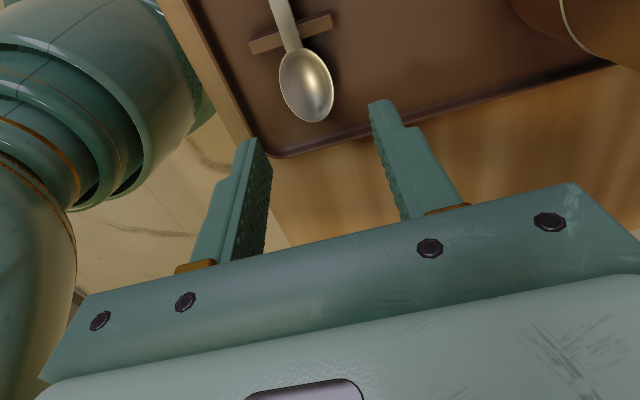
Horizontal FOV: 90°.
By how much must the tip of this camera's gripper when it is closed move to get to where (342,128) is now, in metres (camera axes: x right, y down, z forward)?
(0.018, -0.024, 0.087)

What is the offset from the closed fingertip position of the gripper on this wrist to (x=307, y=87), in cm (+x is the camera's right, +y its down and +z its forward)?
(-0.7, -4.3, 5.5)

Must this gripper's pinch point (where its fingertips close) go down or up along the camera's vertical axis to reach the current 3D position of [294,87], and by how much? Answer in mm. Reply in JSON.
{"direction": "up", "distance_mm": 43}

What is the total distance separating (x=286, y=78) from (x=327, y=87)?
26 mm

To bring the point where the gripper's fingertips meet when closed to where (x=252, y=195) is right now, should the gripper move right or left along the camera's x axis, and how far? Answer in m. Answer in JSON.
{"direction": "left", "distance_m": 0.024}

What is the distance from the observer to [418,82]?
0.714 ft

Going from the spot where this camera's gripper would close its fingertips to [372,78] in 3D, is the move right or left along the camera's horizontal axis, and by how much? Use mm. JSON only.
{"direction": "right", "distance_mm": 36}

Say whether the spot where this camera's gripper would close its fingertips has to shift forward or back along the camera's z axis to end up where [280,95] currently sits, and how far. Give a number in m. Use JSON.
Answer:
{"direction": "forward", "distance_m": 0.069}

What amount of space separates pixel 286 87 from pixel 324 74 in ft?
0.082

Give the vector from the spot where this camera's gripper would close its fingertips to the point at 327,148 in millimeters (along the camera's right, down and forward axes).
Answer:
(7, -12, 102)

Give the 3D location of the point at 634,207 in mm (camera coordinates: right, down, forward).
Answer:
(305, 7, 312)

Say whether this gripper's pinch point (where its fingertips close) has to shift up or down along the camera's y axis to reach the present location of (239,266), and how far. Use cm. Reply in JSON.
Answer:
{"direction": "down", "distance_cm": 4.3}

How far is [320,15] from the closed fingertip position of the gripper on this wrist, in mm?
81

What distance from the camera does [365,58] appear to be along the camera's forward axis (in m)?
0.206

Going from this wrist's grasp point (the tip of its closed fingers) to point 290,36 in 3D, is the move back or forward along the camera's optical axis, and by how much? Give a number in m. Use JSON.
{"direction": "forward", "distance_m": 0.030}

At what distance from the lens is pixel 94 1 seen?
56.3 centimetres

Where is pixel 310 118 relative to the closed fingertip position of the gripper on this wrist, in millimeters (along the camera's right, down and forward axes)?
(-5, -26, 63)

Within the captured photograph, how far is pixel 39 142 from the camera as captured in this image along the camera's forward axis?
0.427 m

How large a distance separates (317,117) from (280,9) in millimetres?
66

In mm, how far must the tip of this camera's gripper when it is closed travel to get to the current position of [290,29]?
73
